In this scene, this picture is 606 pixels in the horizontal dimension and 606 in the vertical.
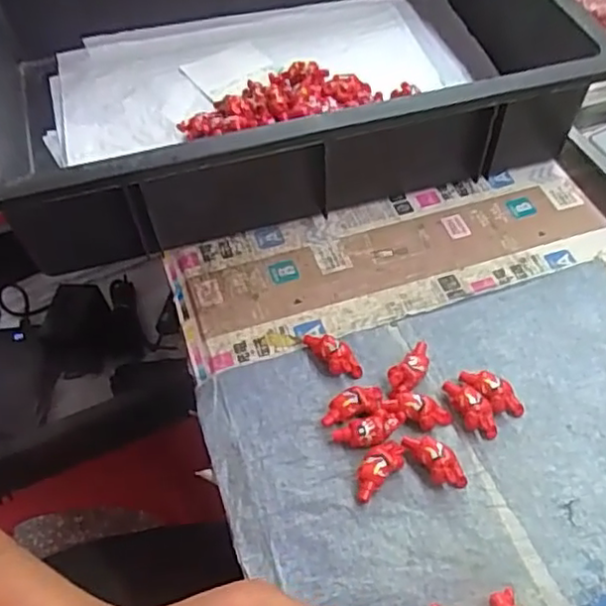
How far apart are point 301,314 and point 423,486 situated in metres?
0.145

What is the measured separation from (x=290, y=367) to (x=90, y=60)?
394mm

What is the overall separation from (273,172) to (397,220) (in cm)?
10.9

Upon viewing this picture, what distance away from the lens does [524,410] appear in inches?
15.02

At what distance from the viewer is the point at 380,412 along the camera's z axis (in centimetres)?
37.5

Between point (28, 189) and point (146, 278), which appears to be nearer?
point (28, 189)

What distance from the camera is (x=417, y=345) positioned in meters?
0.407

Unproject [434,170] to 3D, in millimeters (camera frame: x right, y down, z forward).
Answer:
(98, -94, 489)

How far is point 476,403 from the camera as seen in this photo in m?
0.374

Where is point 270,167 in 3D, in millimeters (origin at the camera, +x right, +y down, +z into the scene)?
(-20, -84, 435)

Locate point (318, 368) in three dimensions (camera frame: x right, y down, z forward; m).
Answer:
(0.011, 0.044, 0.409)

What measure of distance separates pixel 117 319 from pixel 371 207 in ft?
1.201

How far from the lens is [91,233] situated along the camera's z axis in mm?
438

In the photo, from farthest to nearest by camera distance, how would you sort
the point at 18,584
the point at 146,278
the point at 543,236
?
the point at 146,278 → the point at 543,236 → the point at 18,584

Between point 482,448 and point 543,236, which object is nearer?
point 482,448

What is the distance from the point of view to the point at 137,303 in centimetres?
80.3

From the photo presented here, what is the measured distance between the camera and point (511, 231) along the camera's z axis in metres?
0.481

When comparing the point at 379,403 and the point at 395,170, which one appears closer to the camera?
the point at 379,403

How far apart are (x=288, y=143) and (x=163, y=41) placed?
0.289 metres

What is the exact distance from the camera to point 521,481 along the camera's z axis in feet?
1.162

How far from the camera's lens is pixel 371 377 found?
1.331 feet

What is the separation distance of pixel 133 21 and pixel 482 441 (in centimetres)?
49.5

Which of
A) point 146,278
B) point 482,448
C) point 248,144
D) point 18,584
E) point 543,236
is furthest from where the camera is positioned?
point 146,278
